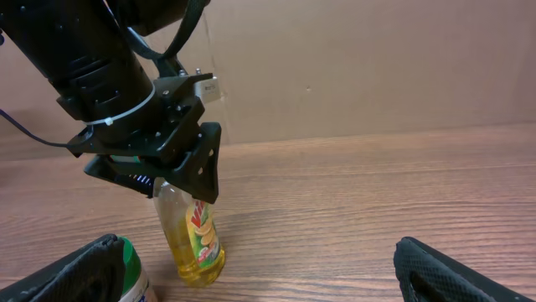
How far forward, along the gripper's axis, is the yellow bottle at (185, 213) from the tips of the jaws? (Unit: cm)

Along the gripper's pointing direction, the yellow bottle at (185, 213) lies ahead of the fingertips by 14 cm.

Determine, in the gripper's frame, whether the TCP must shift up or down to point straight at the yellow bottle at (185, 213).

In the tool frame, pointing straight at the yellow bottle at (185, 213) requires the gripper to move down.

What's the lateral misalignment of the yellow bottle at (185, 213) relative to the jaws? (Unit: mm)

The side offset from the fingertips to the yellow bottle at (185, 213) works out to 80 mm to the left.

